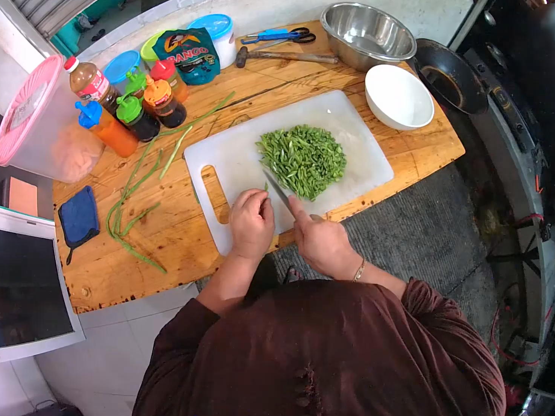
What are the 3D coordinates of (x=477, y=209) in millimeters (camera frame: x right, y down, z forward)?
(1626, 42, 1347)

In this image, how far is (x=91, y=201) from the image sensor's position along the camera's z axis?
1.470 ft

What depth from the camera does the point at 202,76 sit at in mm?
499

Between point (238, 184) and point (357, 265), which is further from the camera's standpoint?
point (238, 184)

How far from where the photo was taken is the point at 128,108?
37.4 centimetres

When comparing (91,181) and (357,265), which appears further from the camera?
(91,181)

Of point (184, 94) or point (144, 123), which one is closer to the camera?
point (144, 123)

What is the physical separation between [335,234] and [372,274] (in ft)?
0.296

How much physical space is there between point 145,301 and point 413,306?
129.2 centimetres

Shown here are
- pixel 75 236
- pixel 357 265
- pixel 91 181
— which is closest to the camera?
pixel 357 265

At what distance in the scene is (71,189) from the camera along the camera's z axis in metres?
0.456

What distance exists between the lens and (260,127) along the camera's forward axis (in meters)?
0.478

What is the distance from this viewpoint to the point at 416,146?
0.481 m

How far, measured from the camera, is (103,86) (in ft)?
1.107

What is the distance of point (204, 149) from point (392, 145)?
16.98 inches

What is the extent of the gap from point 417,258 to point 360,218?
490 mm

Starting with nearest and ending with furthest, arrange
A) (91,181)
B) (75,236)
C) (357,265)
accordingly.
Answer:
(357,265) < (75,236) < (91,181)

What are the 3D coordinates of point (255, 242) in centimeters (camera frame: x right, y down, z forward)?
(-3.5, 5.6, 37.3)

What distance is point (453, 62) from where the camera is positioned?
791 millimetres

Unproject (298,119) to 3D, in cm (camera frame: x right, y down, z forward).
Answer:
(4.6, -19.3, 48.1)

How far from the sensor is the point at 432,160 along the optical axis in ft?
1.553

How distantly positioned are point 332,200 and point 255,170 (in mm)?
164

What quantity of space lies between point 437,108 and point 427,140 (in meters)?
0.135
